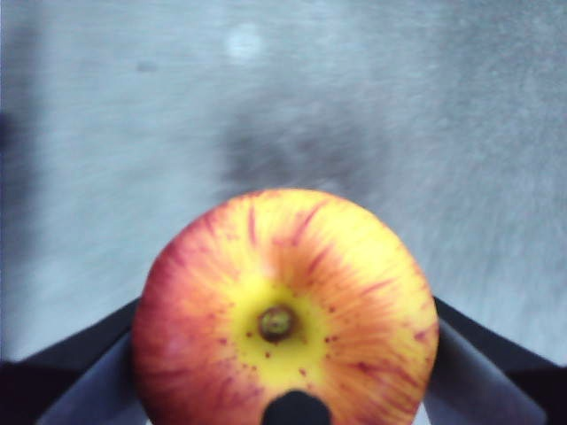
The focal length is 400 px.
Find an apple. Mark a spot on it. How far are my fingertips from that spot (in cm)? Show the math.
Where the fingertips would meet: at (290, 288), depth ≈ 13.4 cm
Apple: at (286, 291), depth ≈ 8.3 cm
Ahead = object depth − fingertip depth = 8.3 − 13.4 = -5.1 cm
Right of the fingertips ≈ -0.1 cm
Down from the fingertips ≈ -0.9 cm
Straight-line distance = √(ahead² + right² + down²) = √((-5.1)² + (-0.1)² + (-0.9)²) = 5.2 cm
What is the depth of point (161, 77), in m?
0.16
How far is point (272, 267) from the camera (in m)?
0.08
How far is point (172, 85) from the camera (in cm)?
16.0
